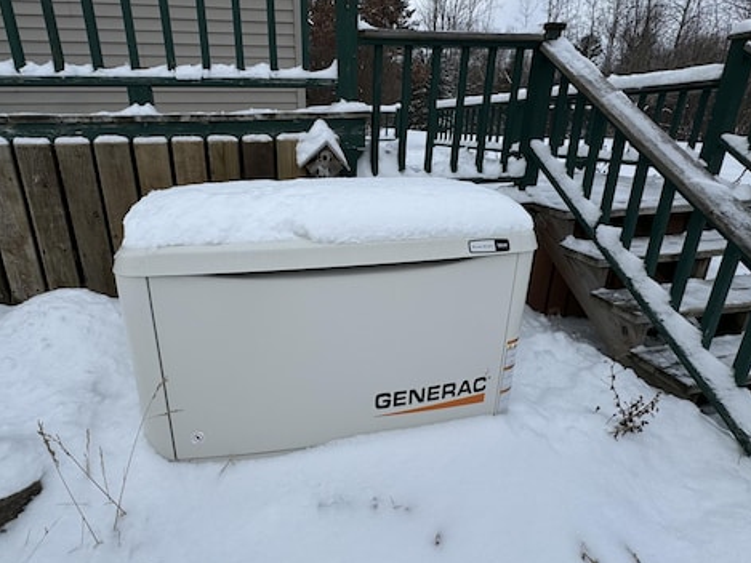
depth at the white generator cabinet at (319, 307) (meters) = 1.37
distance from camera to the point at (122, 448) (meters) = 1.52
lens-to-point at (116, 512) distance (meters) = 1.38
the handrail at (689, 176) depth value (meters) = 1.71
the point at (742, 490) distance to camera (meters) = 1.52
